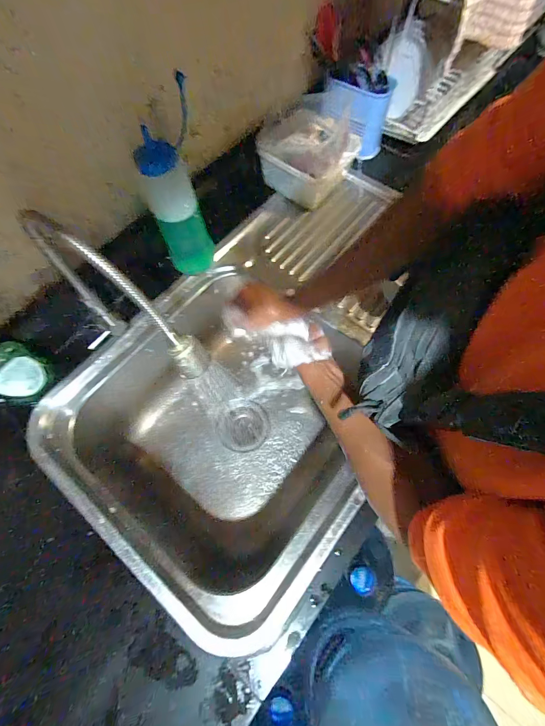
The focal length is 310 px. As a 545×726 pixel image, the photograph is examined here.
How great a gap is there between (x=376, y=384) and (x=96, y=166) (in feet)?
1.65

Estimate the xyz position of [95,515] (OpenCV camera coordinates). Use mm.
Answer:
(-254, 220, 444)

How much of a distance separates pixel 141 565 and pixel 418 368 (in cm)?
43.9

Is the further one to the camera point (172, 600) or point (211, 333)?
point (211, 333)

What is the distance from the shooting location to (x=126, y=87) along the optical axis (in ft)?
1.41

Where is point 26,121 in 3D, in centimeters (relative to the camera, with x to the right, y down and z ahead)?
(-29.5, -29.0, 37.7)

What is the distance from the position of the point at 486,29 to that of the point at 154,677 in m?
1.18

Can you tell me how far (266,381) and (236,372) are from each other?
0.08 m

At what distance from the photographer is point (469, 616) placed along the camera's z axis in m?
0.20

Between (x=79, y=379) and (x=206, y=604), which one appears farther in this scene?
(x=79, y=379)

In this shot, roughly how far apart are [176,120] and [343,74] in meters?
0.36

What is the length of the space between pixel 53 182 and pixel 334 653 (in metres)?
0.99

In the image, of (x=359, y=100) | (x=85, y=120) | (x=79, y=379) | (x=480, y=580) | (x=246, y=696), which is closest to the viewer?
(x=480, y=580)

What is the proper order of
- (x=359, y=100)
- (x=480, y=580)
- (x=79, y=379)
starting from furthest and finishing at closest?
(x=359, y=100) > (x=79, y=379) > (x=480, y=580)

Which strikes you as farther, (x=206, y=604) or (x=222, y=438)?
(x=222, y=438)

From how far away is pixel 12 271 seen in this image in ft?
1.42

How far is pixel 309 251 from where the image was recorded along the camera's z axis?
2.139ft

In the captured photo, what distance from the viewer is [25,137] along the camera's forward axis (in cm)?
38.4

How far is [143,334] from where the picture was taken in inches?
22.46

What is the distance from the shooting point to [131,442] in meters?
0.65

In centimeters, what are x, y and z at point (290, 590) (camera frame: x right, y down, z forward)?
(2.6, 31.0, 42.2)

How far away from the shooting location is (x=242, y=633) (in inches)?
15.78

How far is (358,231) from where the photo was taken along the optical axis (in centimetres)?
66.7
